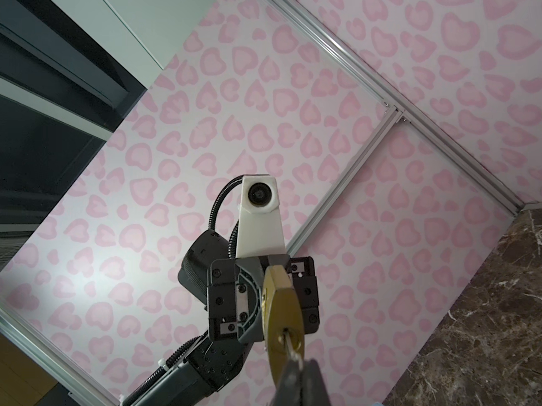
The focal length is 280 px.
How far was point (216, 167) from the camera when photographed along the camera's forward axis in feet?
2.542

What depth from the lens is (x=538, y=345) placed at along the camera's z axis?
39.4 cm

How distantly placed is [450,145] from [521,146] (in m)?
0.161

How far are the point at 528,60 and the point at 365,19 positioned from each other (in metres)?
0.331

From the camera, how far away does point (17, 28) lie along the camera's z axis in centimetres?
206.8

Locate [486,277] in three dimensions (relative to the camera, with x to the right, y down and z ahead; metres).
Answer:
(0.497, 0.160, 0.586)

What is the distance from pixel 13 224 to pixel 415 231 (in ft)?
9.592

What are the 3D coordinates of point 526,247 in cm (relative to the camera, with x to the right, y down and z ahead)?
(54.8, 9.0, 54.0)

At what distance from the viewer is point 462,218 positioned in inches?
27.82

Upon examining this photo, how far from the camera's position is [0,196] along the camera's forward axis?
2429 mm

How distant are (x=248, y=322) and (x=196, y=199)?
594 mm

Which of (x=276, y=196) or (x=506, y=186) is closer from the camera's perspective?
(x=276, y=196)

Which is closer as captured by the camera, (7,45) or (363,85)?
(363,85)

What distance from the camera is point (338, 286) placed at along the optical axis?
0.727 metres

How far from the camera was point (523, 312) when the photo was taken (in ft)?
1.480

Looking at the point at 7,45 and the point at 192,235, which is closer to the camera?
the point at 192,235

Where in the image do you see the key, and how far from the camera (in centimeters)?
(292, 350), 12.8 centimeters

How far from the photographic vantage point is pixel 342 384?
27.76 inches
